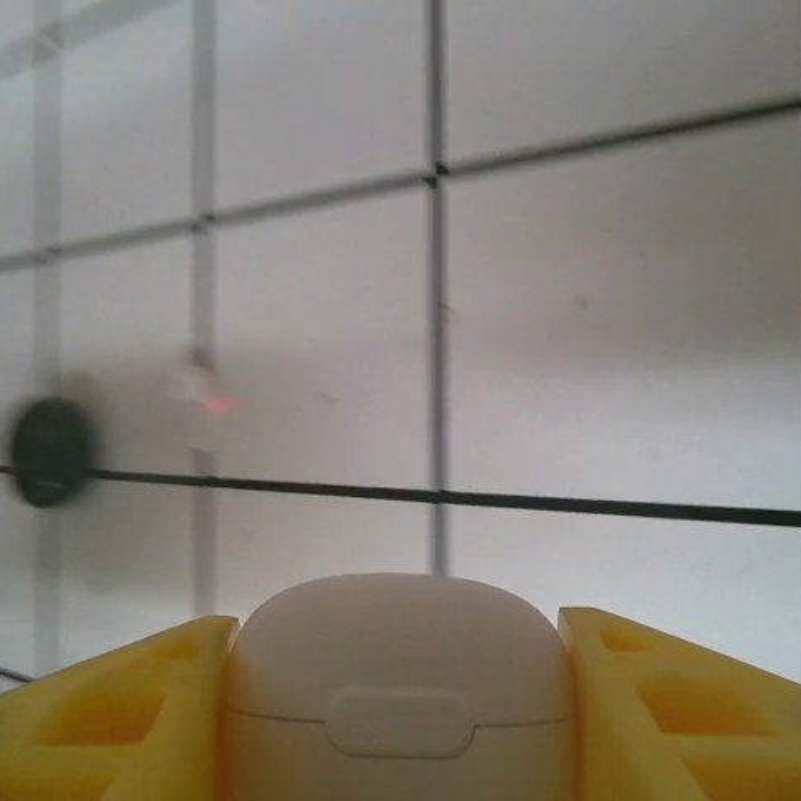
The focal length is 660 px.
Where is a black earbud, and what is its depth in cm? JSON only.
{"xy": [52, 453], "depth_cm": 27.3}
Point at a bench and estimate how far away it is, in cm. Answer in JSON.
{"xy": [634, 336], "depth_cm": 17.6}
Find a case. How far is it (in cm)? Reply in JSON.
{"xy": [401, 708], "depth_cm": 7.7}
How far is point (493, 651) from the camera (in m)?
0.083
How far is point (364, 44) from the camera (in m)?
0.219
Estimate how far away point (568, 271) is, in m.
0.185
